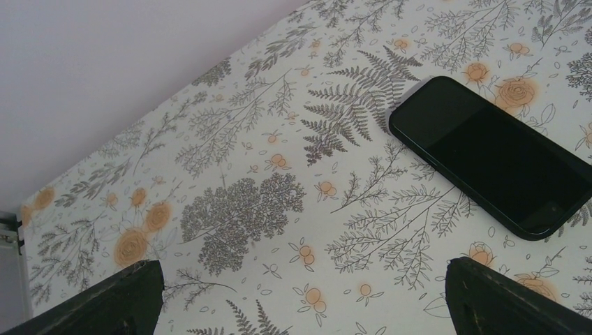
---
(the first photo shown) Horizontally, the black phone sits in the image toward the right.
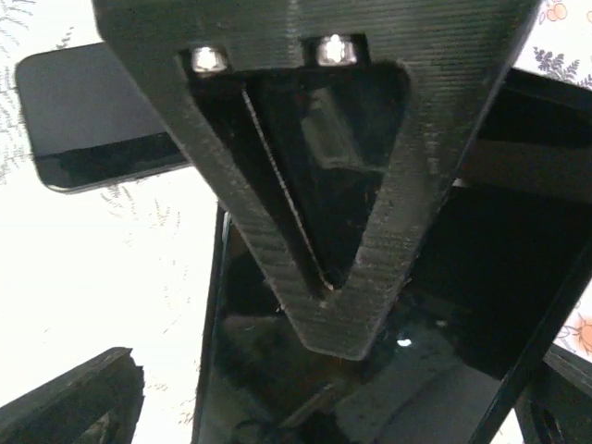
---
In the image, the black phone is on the left.
